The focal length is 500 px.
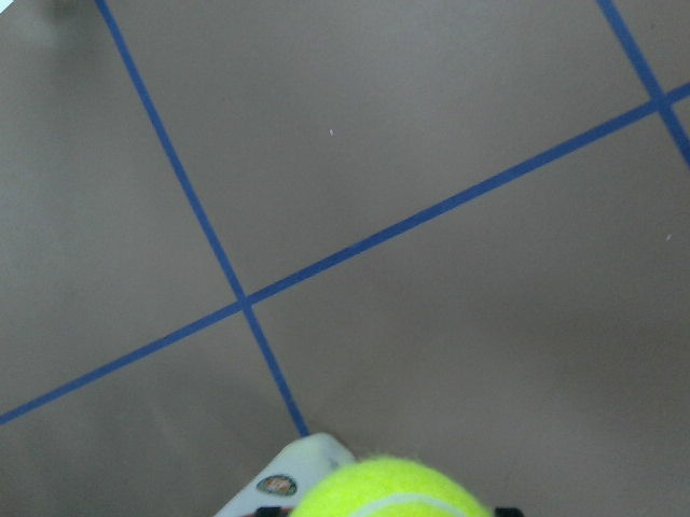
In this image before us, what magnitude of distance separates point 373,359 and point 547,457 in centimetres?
16.6

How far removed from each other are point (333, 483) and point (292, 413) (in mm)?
355

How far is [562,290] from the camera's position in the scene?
1.331ft

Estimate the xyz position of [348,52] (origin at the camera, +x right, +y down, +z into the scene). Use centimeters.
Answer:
(0.3, -18.4, 44.7)

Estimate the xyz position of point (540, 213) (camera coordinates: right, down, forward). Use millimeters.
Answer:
(159, -35, 406)

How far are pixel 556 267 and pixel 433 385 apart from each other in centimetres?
14.5

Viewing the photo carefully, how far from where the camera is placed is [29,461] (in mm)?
559

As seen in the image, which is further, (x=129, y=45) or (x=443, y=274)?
(x=129, y=45)

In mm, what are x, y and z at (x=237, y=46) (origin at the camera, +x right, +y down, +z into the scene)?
(-103, -200, 474)

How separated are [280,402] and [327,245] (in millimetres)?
159

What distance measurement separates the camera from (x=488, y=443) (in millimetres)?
430

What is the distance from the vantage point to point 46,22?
20.53 inches

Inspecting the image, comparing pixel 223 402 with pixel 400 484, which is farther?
pixel 223 402

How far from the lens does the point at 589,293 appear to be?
400 millimetres

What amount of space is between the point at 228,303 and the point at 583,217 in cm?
32.8

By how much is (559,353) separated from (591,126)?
0.185 meters

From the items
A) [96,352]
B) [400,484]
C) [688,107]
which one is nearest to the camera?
[400,484]

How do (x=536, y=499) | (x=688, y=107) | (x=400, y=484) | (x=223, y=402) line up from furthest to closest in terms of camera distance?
(x=223, y=402) > (x=536, y=499) > (x=688, y=107) > (x=400, y=484)

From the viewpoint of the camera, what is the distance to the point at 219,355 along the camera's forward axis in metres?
0.494

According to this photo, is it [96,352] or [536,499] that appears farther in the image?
[96,352]

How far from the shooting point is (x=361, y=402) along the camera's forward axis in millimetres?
457

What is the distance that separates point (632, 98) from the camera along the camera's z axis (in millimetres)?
381

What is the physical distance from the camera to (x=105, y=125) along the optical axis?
0.512m
